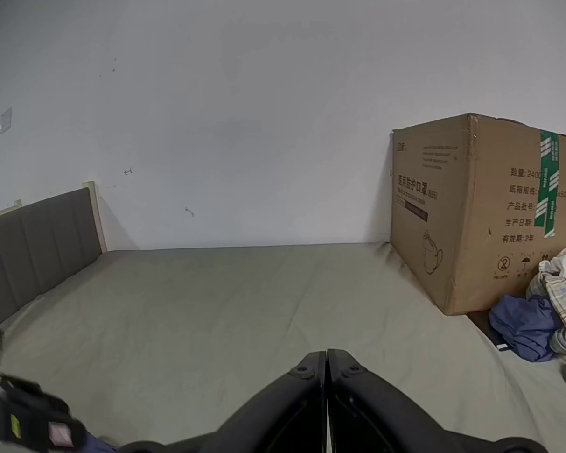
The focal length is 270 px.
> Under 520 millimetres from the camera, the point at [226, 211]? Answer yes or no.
No
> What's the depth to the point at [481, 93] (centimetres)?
89.8 centimetres
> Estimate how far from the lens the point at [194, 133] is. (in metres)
1.115 metres
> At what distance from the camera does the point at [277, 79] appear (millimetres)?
1015 millimetres
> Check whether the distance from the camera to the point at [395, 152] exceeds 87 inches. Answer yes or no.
No
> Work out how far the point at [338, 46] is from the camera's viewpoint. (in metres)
0.945 metres
